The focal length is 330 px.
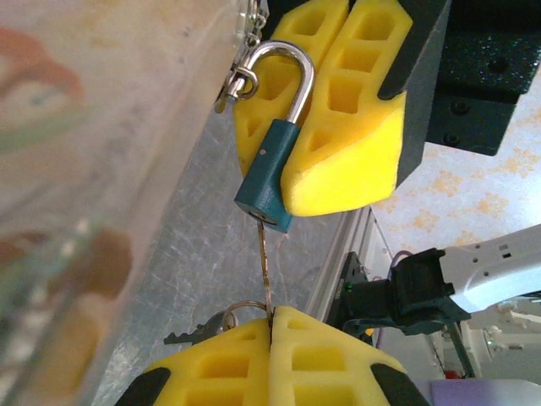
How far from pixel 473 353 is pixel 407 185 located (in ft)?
2.896

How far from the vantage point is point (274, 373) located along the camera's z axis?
0.060 meters

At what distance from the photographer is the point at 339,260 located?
513 mm

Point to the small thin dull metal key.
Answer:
(264, 263)

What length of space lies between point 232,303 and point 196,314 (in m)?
0.042

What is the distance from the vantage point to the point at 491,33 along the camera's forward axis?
4.21 inches

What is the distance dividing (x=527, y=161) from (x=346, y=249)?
0.378 metres

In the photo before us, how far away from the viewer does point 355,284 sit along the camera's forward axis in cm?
47.2

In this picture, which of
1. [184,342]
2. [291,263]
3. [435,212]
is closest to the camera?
[184,342]

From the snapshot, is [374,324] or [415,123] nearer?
[415,123]

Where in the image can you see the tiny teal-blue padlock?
[269,177]

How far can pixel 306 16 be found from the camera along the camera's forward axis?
0.338 feet

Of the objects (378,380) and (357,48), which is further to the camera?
(357,48)

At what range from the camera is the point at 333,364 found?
0.069 meters

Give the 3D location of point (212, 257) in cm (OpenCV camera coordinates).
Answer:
(-4.5, 4.5, 27.8)

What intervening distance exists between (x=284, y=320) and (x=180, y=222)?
19.3 cm

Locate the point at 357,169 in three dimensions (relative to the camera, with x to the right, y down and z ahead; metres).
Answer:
(0.024, -0.009, 0.086)

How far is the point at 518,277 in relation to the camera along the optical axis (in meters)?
0.326

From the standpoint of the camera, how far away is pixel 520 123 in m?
0.576

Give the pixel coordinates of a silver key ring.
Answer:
[241,309]
